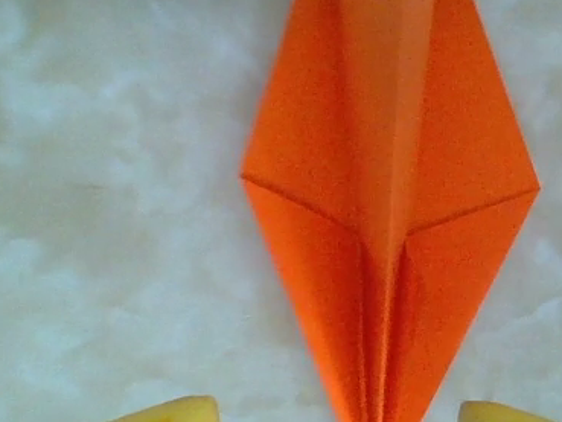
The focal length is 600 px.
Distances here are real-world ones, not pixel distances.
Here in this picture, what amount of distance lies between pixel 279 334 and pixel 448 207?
0.08 m

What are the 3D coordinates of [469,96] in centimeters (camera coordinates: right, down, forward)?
(7.2, -4.4, 22.4)

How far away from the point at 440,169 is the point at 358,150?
32 mm

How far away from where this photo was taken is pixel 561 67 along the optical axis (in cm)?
23.4

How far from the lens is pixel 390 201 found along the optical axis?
21.1 centimetres

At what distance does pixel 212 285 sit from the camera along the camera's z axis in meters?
0.24

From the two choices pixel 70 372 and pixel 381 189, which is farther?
pixel 70 372

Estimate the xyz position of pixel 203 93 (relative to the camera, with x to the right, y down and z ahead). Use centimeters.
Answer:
(-3.0, -4.6, 24.1)

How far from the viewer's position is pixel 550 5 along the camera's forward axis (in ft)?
0.77

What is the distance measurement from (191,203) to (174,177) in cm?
1.2

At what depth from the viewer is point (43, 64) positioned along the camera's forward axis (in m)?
0.24

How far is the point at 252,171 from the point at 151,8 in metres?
0.09

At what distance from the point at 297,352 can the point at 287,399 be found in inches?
0.75

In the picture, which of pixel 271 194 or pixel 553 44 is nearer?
pixel 271 194

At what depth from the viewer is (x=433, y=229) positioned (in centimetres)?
22.2

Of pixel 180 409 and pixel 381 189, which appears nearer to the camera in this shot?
pixel 180 409

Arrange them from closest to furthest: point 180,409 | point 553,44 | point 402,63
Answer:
point 180,409 < point 402,63 < point 553,44

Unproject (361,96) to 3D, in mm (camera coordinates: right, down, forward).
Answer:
(30, -42, 220)

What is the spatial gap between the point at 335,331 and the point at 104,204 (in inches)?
4.06

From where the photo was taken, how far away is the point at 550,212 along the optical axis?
9.18 inches

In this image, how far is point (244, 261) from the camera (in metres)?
0.24

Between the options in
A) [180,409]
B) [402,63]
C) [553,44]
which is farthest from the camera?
[553,44]

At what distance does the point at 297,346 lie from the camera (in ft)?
0.78
